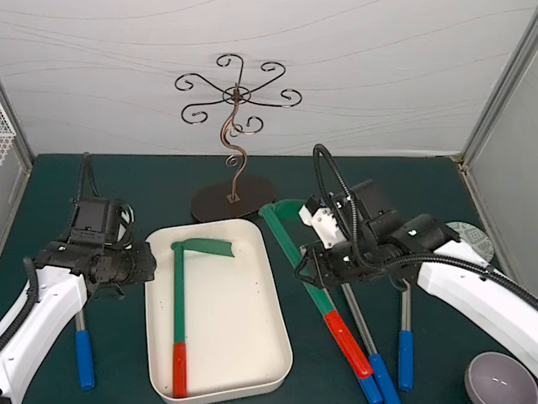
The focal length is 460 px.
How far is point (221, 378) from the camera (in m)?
0.87
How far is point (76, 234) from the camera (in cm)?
65.8
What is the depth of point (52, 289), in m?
0.55
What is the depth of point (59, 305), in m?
0.53
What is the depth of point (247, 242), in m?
1.05
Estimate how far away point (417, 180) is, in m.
1.21
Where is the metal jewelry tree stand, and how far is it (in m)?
(235, 93), 0.909 m
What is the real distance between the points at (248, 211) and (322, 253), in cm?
40.7
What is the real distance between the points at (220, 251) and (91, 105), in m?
0.48
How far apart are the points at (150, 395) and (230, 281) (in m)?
0.30
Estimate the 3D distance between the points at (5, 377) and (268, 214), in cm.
53.1
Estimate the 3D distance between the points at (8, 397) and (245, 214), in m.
0.74
